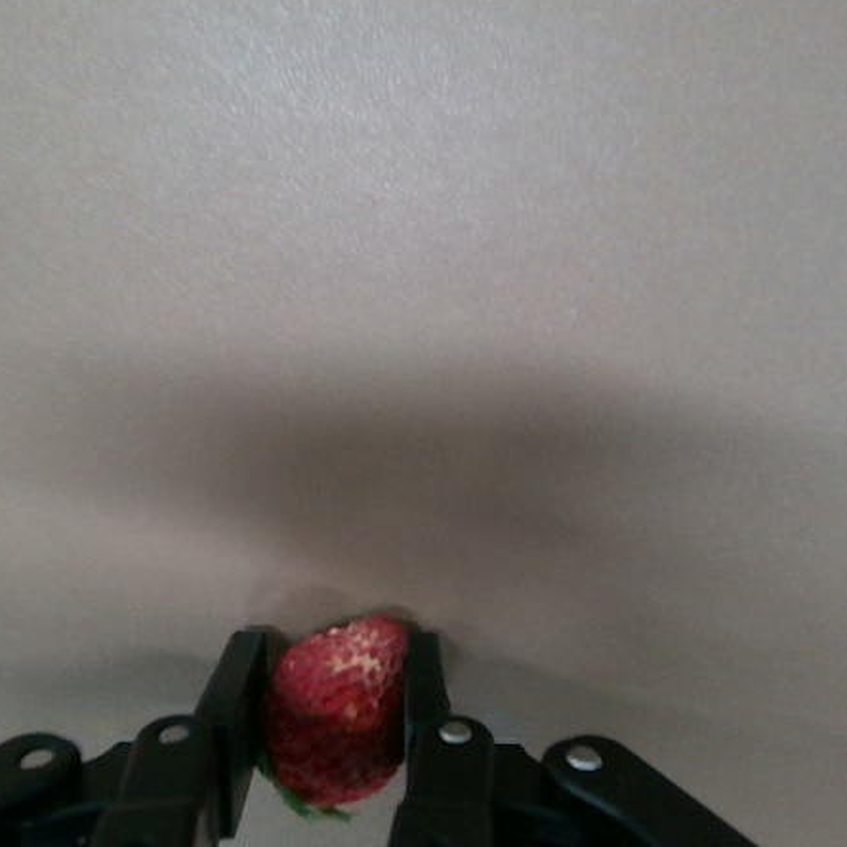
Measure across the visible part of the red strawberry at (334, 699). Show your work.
Actual size ≈ 3.4 cm
Edges: (329, 809), (338, 625)
Apparent size = √((338 - 329)² + (809 - 625)²) = 184 px
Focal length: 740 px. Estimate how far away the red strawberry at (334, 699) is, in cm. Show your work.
Distance from the camera = focal length · actual size / apparent size = 740 · 3.4 / 184 = 13.7 cm
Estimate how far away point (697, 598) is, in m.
0.15
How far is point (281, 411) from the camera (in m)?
0.15
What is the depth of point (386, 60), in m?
0.14
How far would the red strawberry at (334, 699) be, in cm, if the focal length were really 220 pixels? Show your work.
Distance from the camera = focal length · actual size / apparent size = 220 · 3.4 / 184 = 4.1 cm
